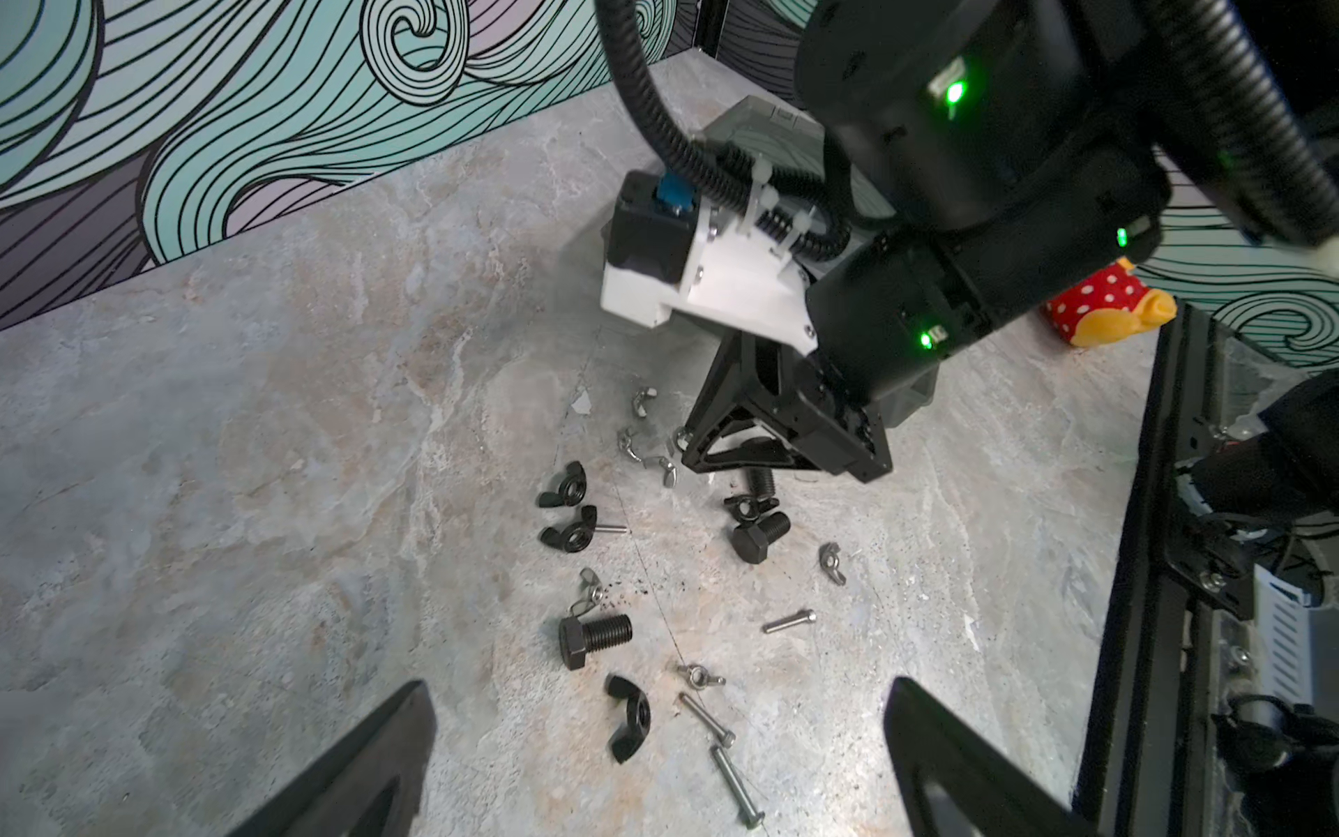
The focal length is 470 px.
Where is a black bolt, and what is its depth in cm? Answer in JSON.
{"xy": [583, 637], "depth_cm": 26.9}
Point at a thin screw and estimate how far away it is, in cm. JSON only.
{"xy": [722, 734], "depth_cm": 26.9}
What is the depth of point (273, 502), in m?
0.29
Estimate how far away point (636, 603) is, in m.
0.30
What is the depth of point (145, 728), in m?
0.23
